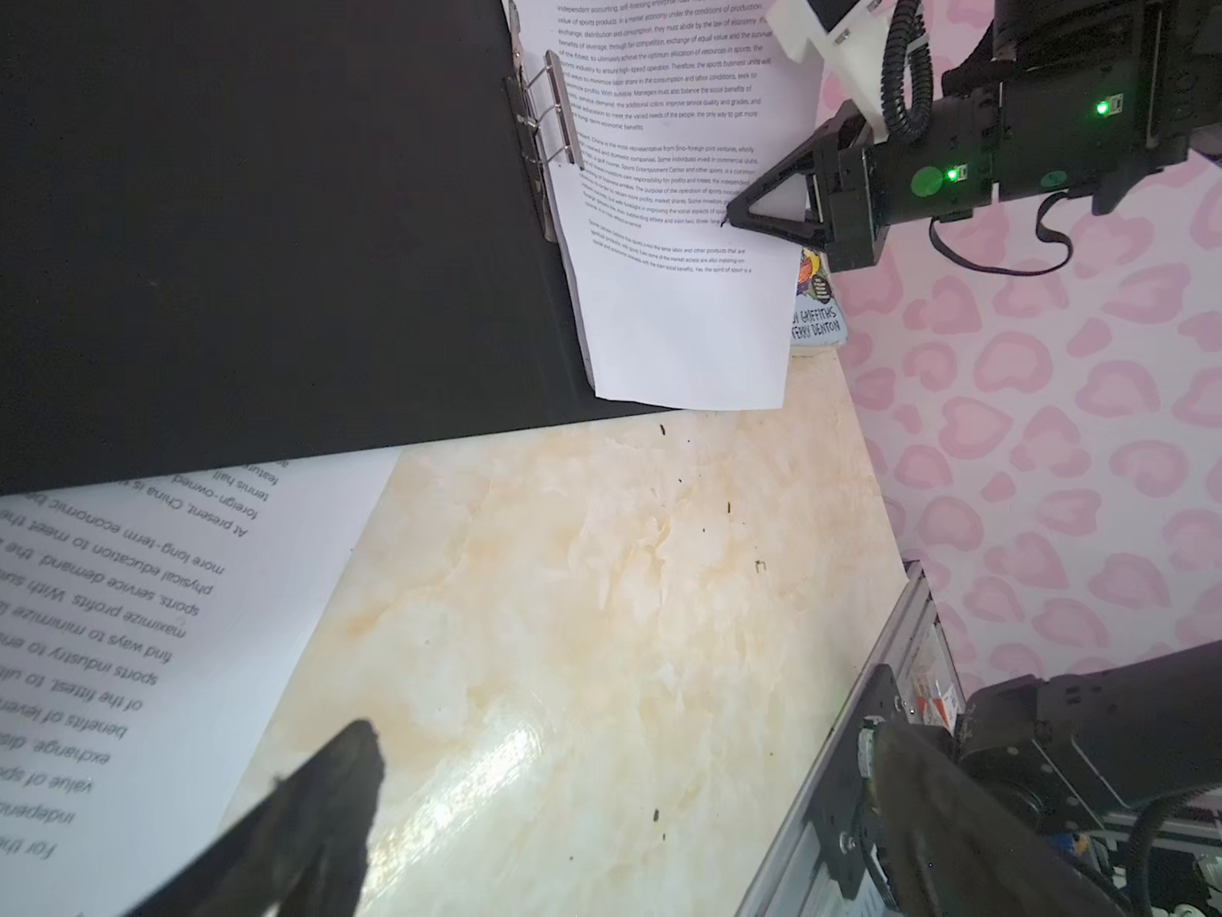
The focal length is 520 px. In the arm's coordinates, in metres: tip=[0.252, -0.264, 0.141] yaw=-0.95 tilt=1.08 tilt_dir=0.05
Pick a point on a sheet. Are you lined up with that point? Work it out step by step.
Sheet: at (111, 614)
Where the gripper would land, going straight down: (347, 717)
Gap right in the picture ≈ -0.068 m
Gap up in the picture ≈ 0.028 m
Picture right, in the arm's axes = (cos(yaw), sin(yaw)) = (cos(-0.95), sin(-0.95)) = (0.582, -0.813)
Picture up, in the arm's axes = (-sin(yaw), cos(yaw)) = (0.813, 0.582)
Move = gap right × picture right + gap up × picture up = -0.068 × (0.582, -0.813) + 0.028 × (0.813, 0.582) = (-0.017, 0.072) m
Goal = tip + move = (0.252, -0.264) + (-0.017, 0.072) = (0.235, -0.192) m
Distance to move = √((-0.017)² + 0.072²) = 0.074 m
Lined up (within 0.02 m)? 0.074 ≥ 0.02, so no
